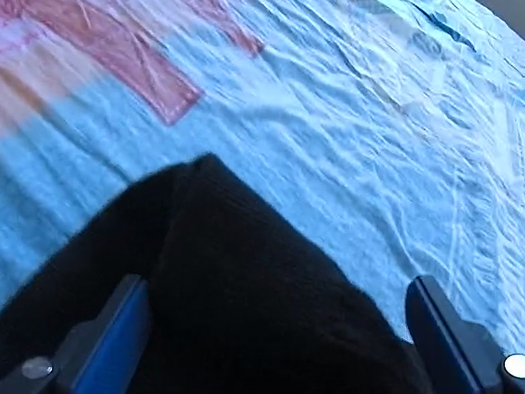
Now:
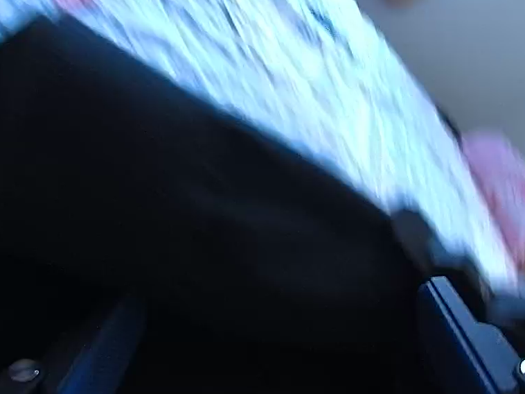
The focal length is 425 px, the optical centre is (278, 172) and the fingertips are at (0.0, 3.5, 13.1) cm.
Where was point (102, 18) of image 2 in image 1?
[210, 112]
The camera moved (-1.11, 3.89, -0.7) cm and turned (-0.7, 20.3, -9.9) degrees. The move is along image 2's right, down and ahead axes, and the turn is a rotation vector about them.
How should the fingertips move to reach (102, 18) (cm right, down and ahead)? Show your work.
Match in image 1: (210, 112)
Lens distortion: too large to triangulate
Estimated depth ≈ 22.9 cm
Right of the camera ≈ -10.7 cm
Down from the camera ≈ -9.3 cm
From the fingertips = (right, down, depth) - fingertips = (-10.7, -9.3, 22.9) - (0.0, 3.5, 13.1) = (-10.7, -12.8, 9.8) cm
If I closed now, would that point be between the fingertips? no
